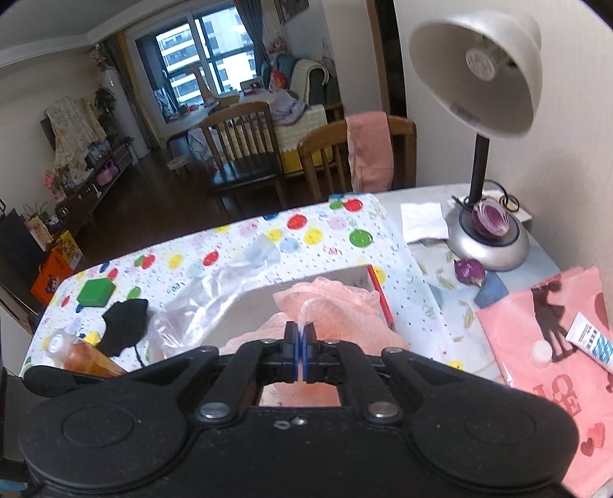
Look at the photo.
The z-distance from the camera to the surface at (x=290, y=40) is 283.4cm.
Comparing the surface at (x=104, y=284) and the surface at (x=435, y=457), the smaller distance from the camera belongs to the surface at (x=435, y=457).
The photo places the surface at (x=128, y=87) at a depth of 336.0cm.
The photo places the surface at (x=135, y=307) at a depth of 47.4cm.
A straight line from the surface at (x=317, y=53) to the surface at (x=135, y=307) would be 228.5cm long.
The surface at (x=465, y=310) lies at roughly 37.4cm from the camera.
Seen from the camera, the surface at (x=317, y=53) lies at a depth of 185.9cm.
